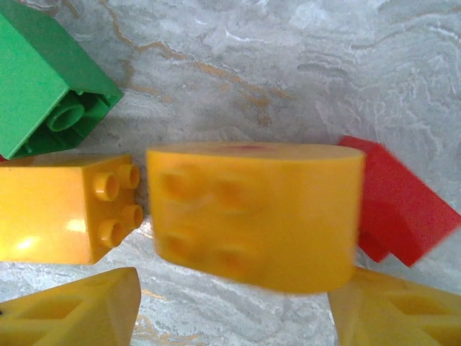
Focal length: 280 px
If a printer prints this photo starting from its top edge, which of the green brick at (56, 94) or the orange-yellow brick at (261, 214) gets printed first? -> The green brick
If the orange-yellow brick at (261, 214) slid into the green brick at (56, 94), which way would the green brick at (56, 94) get knocked from the camera's view, right or left? -> Left
Turn the picture a quarter turn counterclockwise: would the green brick at (56, 94) be above or below the orange-yellow brick at (261, 214)? -> Below
